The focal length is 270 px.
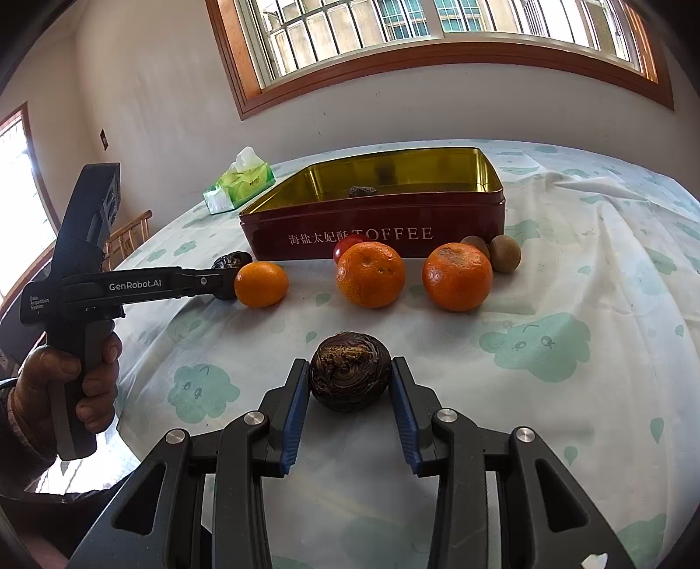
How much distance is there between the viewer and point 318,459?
102mm

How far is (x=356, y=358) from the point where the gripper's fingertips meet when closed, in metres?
0.02

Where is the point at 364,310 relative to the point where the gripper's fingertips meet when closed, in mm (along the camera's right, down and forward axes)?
(9, -29, 40)

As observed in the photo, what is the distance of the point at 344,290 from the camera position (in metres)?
0.16

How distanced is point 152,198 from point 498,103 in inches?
82.93

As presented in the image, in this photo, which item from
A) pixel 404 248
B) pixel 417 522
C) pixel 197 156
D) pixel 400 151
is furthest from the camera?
pixel 197 156

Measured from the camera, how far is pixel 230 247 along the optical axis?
1.031ft

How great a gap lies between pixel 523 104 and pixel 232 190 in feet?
2.44

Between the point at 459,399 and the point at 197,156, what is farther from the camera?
the point at 197,156

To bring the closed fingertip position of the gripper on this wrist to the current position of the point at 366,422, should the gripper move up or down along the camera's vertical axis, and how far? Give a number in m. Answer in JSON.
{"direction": "down", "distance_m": 0.020}

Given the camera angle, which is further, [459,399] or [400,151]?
[400,151]

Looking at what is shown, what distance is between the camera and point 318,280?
0.21 metres

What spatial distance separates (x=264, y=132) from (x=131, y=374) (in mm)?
989

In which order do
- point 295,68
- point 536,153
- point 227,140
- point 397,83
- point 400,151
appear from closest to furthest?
point 400,151 → point 536,153 → point 397,83 → point 295,68 → point 227,140

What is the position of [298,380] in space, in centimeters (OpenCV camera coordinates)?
(-1.9, 3.1, 9.8)

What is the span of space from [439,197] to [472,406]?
131 millimetres

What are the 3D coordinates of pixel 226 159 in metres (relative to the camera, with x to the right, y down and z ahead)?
(-0.549, -0.622, 1.010)

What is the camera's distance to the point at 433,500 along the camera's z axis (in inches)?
3.07

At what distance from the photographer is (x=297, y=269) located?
0.756ft

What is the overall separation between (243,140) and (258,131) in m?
0.10

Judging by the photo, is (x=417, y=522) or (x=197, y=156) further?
(x=197, y=156)

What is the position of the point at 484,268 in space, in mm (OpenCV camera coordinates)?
(73, -16, 132)

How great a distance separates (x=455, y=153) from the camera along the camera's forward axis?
0.922 ft

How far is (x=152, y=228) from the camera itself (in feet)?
5.79

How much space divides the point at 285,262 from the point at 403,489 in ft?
0.69

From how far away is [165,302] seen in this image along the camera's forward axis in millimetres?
253

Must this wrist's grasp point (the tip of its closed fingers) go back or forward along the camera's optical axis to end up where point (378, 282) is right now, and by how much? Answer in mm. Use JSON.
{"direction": "forward", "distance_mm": 22}
